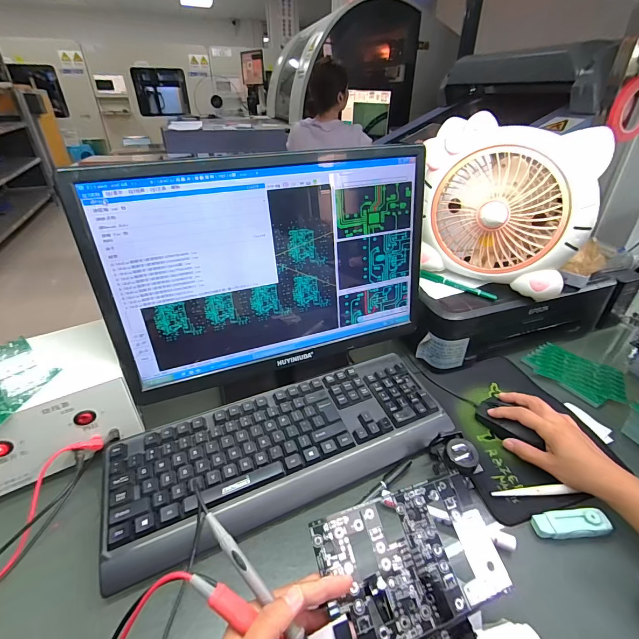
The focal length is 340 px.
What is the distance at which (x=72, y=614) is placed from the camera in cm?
33.2

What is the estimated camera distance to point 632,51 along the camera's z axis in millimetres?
606

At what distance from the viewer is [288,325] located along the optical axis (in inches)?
33.02

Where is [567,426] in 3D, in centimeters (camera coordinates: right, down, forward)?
(31.3, 13.3, 43.4)

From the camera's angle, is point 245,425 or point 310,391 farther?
point 310,391

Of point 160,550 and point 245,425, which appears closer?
point 160,550

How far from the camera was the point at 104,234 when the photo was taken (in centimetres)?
37.5

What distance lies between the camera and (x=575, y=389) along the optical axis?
551mm

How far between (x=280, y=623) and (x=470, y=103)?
2477 millimetres

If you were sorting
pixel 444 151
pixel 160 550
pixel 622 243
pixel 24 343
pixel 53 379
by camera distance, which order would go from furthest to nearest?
pixel 622 243, pixel 444 151, pixel 24 343, pixel 53 379, pixel 160 550

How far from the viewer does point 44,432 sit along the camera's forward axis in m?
0.412

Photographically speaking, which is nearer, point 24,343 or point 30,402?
point 30,402

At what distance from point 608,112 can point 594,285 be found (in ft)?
1.192

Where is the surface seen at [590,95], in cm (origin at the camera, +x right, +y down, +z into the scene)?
(113.0, -94.0, 135.9)

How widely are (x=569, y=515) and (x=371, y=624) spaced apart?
257 millimetres

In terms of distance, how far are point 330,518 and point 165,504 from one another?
190 millimetres

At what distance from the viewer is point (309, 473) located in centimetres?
42.9

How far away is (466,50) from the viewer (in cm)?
217.1

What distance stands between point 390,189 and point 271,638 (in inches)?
18.69

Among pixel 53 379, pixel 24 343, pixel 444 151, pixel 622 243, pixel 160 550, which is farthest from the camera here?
pixel 622 243

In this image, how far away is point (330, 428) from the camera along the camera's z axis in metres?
0.469

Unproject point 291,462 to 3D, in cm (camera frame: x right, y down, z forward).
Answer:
(-3.4, 17.4, 43.1)

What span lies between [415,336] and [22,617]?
22.55 inches
